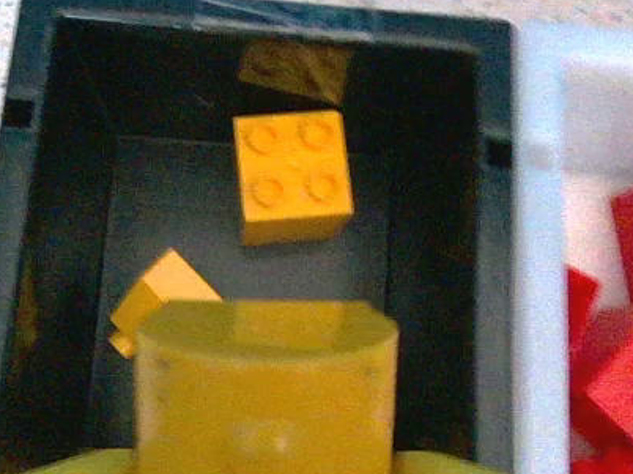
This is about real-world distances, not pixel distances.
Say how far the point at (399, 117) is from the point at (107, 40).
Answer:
8.6 centimeters
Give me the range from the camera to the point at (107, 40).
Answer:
14.9 centimeters
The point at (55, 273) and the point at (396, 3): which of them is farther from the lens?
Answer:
the point at (396, 3)
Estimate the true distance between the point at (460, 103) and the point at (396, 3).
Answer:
9.9 centimeters
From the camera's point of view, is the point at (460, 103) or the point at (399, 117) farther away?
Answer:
the point at (399, 117)
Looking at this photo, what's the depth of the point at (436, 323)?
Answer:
16.4 centimeters
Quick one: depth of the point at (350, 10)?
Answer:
15.0 centimeters
